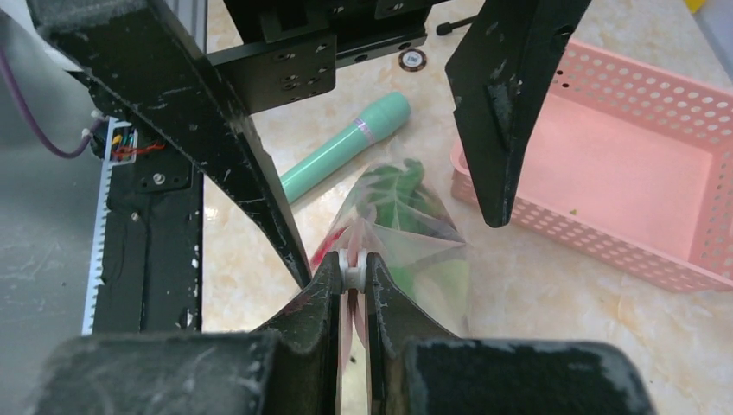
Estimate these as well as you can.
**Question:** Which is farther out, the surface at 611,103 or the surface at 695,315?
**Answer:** surface at 611,103

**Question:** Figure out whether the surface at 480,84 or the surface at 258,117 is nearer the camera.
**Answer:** surface at 480,84

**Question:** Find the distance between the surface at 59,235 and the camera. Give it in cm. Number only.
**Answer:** 45.1

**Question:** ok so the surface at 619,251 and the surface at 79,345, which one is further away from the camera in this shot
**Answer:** surface at 619,251

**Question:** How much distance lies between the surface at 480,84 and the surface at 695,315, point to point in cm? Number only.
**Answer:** 43.1

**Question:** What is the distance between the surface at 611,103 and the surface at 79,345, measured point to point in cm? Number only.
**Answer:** 56.1

